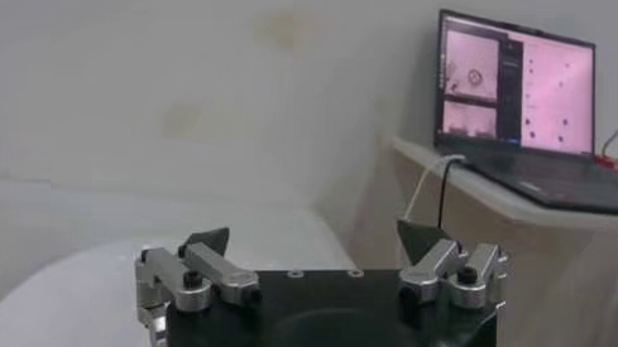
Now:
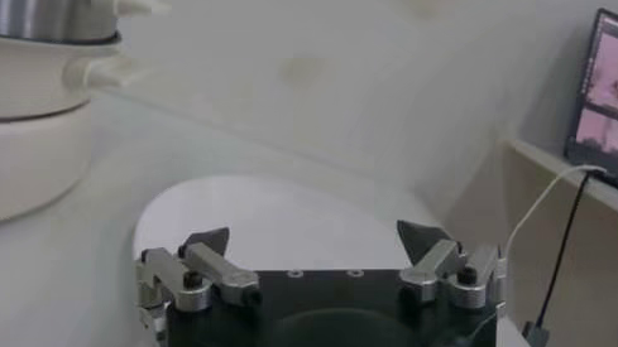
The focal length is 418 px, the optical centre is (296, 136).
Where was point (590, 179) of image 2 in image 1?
[451, 169]
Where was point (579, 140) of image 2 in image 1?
[446, 130]
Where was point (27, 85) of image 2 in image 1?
out of view
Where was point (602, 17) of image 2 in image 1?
[444, 16]
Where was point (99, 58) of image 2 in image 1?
out of view
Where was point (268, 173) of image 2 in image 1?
[157, 227]
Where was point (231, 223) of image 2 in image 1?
[103, 295]
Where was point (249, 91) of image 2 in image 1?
[132, 146]
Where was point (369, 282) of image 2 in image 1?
on the gripper
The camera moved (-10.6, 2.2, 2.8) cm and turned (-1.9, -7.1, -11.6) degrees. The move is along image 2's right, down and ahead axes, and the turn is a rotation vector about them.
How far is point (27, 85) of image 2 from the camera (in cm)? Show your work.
Same point in image 1: out of view, so can't triangulate
Depth by eye ≈ 28.3 cm
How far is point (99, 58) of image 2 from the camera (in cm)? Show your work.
Same point in image 1: out of view, so can't triangulate
Depth by eye ≈ 32.8 cm
